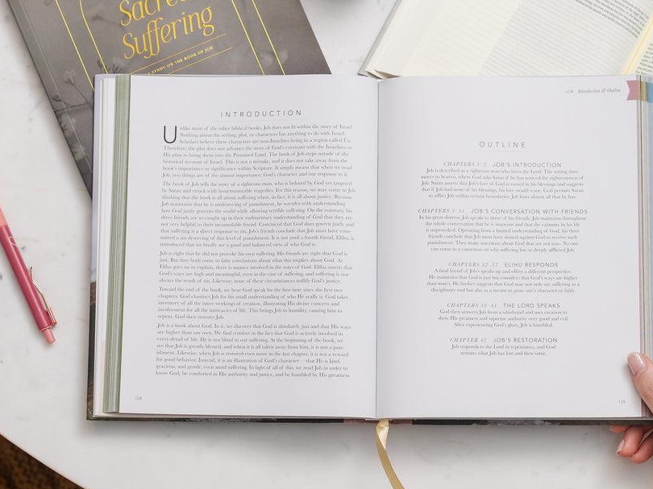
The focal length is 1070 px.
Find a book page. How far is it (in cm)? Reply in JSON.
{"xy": [508, 248], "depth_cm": 71.3}
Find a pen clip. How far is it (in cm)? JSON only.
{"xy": [43, 300], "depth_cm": 73.5}
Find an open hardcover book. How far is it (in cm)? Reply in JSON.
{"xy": [379, 248], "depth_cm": 71.7}
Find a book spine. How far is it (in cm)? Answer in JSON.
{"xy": [32, 46], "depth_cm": 75.4}
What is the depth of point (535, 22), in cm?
75.6
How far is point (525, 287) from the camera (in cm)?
71.0
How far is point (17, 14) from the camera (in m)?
0.76
